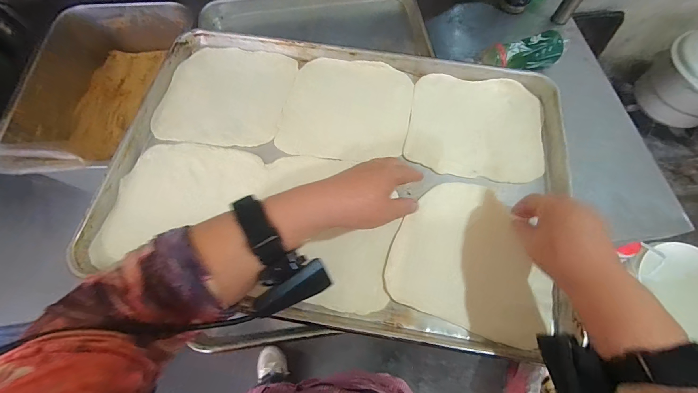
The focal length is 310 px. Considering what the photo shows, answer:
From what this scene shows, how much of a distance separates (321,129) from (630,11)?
1.322 meters

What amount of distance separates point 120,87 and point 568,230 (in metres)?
0.807

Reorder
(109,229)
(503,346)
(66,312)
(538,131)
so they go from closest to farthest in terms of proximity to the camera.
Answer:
(66,312) < (503,346) < (109,229) < (538,131)

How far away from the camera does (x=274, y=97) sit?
0.474 m

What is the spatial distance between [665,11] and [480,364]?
4.777 ft

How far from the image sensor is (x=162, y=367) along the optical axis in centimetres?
25.3

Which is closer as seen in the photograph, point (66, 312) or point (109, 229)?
point (66, 312)

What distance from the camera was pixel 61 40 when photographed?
0.561m

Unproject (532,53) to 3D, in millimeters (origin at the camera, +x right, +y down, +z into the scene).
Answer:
(377, -292, 628)

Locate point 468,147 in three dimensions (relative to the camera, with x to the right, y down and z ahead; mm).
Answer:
(173, -71, 444)

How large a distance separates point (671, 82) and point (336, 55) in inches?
46.75

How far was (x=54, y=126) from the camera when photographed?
540 millimetres

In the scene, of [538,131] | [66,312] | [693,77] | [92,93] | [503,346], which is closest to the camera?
[66,312]

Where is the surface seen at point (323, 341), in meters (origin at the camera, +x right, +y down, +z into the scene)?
(-0.096, 0.546, 1.154)

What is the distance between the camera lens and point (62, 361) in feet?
0.619

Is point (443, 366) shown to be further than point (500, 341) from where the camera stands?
Yes

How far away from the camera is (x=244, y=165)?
17.11 inches

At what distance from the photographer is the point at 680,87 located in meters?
0.981

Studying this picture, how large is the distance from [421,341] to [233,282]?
207 millimetres

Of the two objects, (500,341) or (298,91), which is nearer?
(500,341)

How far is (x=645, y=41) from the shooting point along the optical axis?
1.208 m

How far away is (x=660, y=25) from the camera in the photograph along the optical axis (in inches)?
45.30

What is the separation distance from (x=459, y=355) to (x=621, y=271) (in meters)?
1.119
